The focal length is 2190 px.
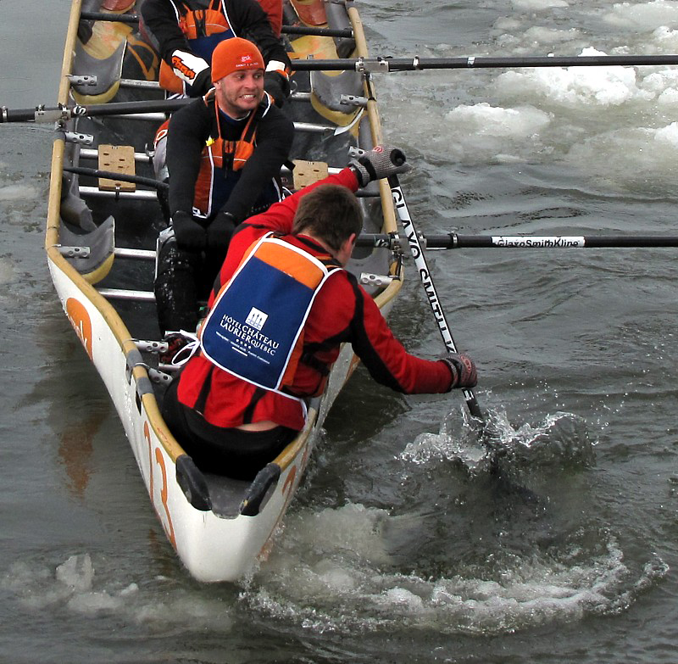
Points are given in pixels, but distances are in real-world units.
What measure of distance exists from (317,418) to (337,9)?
8.24 meters

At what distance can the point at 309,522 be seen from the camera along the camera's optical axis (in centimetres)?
991

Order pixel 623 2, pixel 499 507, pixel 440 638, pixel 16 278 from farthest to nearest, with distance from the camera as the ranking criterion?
pixel 623 2, pixel 16 278, pixel 499 507, pixel 440 638

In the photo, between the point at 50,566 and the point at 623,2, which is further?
the point at 623,2

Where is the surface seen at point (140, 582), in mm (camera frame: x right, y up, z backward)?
(-827, -1041, -9125)

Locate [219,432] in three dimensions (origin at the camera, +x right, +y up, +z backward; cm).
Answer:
(-46, -39, -846)

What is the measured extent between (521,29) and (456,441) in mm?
13754

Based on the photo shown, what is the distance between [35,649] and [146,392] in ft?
4.15

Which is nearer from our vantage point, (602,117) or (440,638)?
(440,638)

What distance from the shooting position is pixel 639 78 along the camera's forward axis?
21.8 metres

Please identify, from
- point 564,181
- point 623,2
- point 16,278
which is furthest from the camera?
point 623,2

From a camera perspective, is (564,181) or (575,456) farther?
(564,181)

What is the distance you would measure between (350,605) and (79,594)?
111cm

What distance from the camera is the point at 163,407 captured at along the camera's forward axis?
352 inches

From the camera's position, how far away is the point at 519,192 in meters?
17.3

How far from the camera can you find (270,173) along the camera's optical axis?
11070 mm

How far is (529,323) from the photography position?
13.9 meters

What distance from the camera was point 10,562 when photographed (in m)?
9.33

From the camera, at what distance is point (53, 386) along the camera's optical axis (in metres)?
12.1

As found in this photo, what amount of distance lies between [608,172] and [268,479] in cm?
1009

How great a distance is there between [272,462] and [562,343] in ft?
17.1

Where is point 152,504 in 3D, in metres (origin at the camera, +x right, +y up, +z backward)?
(-0.86, -0.80, -10.12)

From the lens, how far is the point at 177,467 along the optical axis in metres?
8.34
